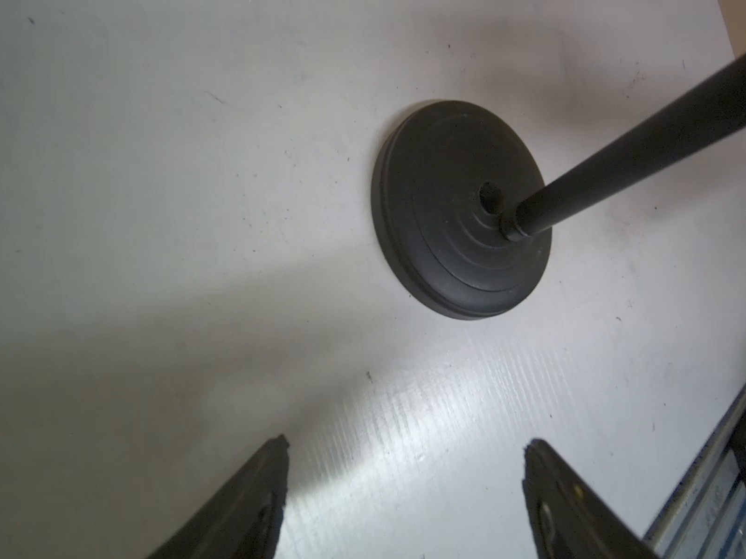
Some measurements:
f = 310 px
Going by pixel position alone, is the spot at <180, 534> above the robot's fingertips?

no

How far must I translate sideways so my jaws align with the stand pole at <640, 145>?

75 millimetres right

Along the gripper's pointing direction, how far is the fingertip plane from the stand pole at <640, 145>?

46 millimetres

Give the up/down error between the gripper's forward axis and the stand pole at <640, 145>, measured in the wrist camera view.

79 millimetres up

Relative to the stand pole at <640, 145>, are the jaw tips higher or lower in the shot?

lower

